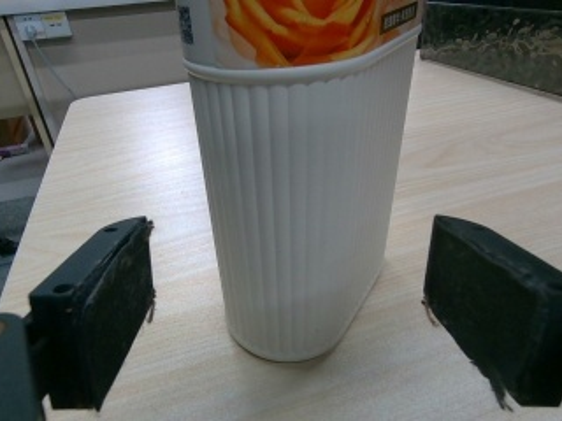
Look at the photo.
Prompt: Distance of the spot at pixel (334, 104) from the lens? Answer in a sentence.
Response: It's roughly 9.9 cm from the lens.

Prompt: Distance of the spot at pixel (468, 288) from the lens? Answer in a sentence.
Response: It's roughly 8.4 cm from the lens.

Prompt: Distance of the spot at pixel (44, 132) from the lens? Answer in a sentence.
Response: It's roughly 148.3 cm from the lens.

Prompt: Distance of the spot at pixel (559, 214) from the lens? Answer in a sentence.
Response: It's roughly 23.5 cm from the lens.

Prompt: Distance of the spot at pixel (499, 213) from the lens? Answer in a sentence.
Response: It's roughly 23.6 cm from the lens.

